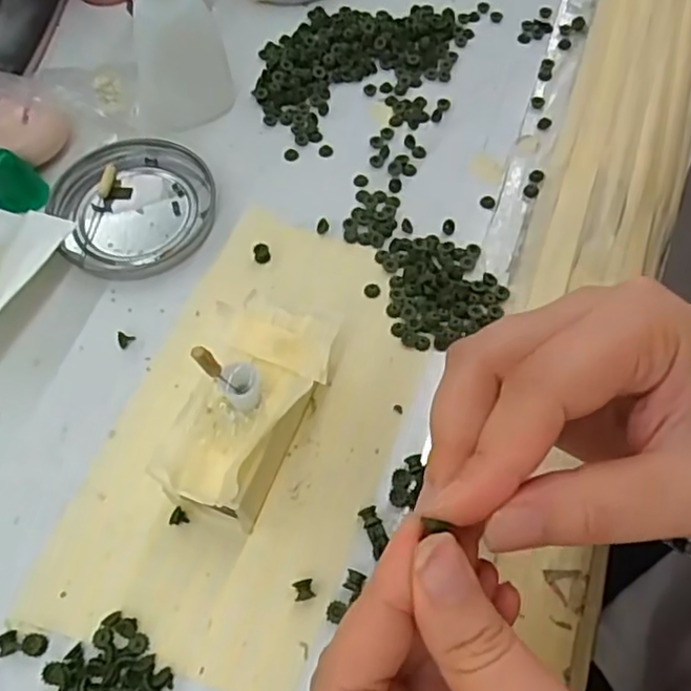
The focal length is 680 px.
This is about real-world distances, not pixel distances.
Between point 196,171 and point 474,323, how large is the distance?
157mm

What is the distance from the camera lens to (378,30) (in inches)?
14.98

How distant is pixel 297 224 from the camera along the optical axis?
1.079 ft

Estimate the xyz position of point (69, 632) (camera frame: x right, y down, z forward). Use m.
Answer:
(-0.099, 0.103, 0.244)

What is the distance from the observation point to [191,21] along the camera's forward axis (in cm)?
32.3

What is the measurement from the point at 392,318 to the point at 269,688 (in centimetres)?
15.4

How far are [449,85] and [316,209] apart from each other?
0.356ft

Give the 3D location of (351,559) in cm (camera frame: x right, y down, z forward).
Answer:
(0.2, 7.9, 25.2)

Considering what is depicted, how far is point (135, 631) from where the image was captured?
24.3cm

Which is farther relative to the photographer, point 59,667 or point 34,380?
point 34,380

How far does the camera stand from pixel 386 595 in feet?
0.525

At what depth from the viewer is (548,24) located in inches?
15.20

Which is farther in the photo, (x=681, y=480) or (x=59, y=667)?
(x=59, y=667)

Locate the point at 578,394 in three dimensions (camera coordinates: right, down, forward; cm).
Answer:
(5.8, 1.2, 17.0)

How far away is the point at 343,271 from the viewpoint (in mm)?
315

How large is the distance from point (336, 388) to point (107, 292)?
11.6cm

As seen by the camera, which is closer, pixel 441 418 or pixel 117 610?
pixel 441 418

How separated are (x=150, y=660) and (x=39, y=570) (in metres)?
0.056

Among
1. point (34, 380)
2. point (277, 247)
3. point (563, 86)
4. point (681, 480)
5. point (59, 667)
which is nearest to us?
point (681, 480)

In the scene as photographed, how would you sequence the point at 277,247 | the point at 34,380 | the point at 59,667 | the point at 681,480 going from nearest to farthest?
1. the point at 681,480
2. the point at 59,667
3. the point at 34,380
4. the point at 277,247

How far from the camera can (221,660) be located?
0.240 meters

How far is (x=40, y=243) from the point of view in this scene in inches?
11.98

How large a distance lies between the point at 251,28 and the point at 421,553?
368mm
